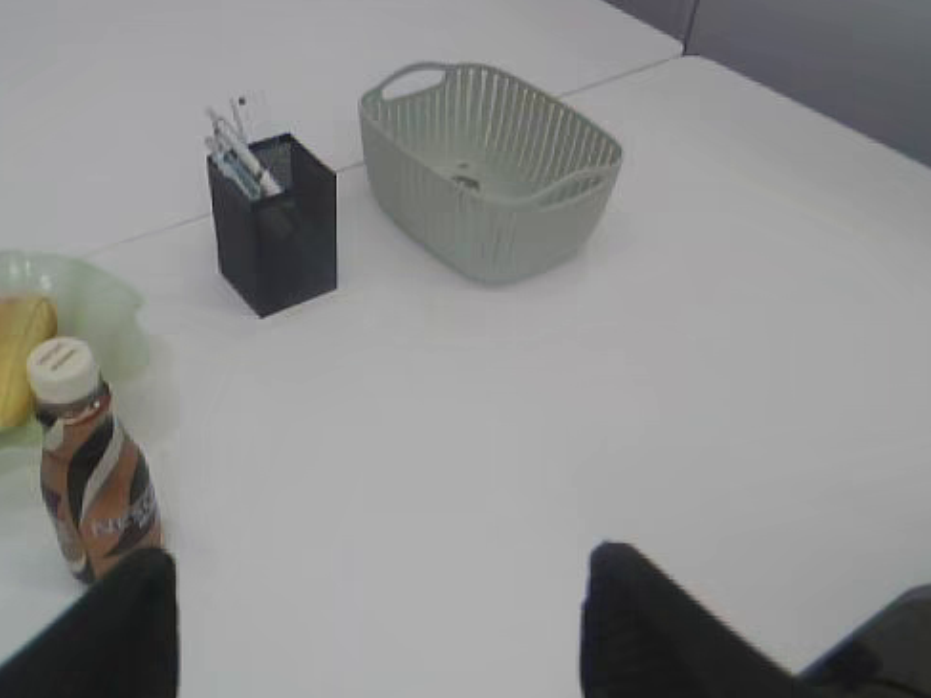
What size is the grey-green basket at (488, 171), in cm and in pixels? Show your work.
Physical span: about 22.9 cm
Edges: (368, 92), (586, 237)
Apparent span = sqrt((586 - 368)^2 + (237 - 92)^2) = 262 px
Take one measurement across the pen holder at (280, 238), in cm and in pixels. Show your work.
Physical span: about 12.9 cm
Edges: (268, 140), (287, 307)
Apparent span = sqrt((287 - 268)^2 + (307 - 140)^2) = 168 px
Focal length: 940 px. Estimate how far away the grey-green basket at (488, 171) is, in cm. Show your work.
Depth = focal length * physical span / apparent span = 940 * 22.9 / 262 = 82.2 cm
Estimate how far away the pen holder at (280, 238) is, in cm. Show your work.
Depth = focal length * physical span / apparent span = 940 * 12.9 / 168 = 72.2 cm
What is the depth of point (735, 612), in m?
0.55
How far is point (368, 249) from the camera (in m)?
0.80
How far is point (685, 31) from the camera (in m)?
1.27
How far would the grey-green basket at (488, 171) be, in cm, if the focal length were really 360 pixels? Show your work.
Depth = focal length * physical span / apparent span = 360 * 22.9 / 262 = 31.5 cm
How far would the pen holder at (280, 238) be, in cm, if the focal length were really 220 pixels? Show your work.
Depth = focal length * physical span / apparent span = 220 * 12.9 / 168 = 16.9 cm
